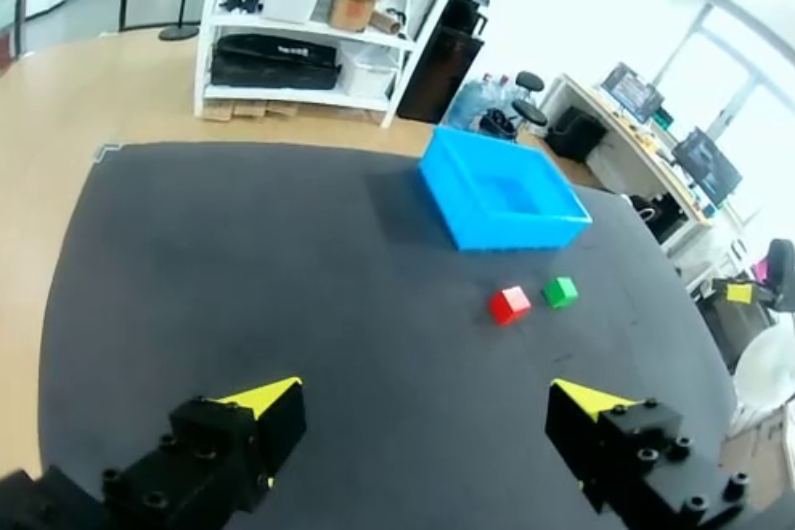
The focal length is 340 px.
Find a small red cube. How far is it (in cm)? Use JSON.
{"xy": [508, 305], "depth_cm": 35.4}
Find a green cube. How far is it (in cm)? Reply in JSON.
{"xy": [561, 293], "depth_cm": 40.7}
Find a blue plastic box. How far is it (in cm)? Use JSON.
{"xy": [500, 193], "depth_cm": 52.6}
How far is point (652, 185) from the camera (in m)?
2.37
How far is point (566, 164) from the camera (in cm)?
275.7
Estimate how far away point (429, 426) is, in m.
0.26
